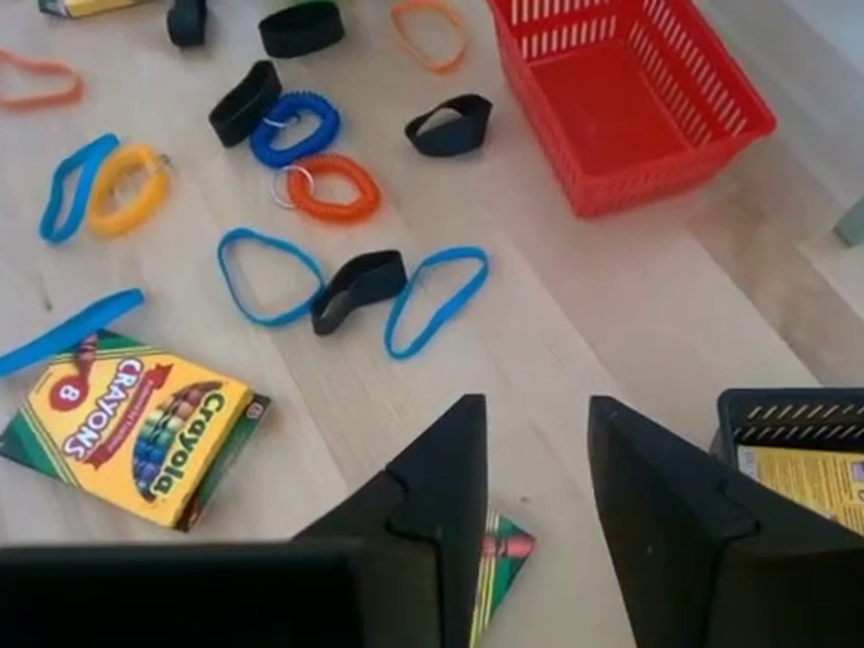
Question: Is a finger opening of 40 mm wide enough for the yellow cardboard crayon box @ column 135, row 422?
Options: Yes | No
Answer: No

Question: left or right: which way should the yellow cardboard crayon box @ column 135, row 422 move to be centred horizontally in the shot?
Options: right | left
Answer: right

